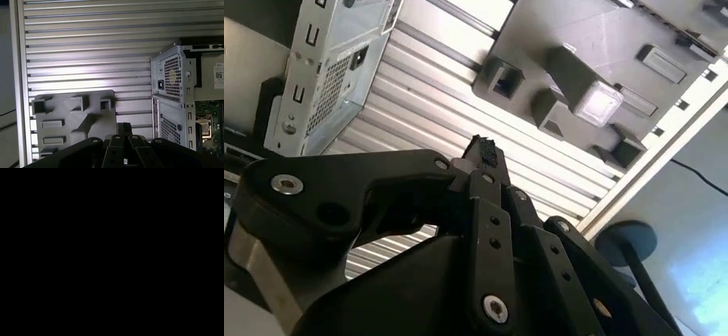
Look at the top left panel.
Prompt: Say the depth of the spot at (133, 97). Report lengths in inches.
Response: about 15.0 inches

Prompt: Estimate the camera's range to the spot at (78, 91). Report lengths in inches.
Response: about 15.0 inches

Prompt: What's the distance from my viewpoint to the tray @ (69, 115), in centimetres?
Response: about 37.4 centimetres

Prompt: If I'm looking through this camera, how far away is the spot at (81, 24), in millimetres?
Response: about 376 millimetres

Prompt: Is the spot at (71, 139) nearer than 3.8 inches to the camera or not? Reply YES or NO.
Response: NO

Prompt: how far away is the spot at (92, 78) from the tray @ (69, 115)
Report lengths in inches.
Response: about 4.6 inches

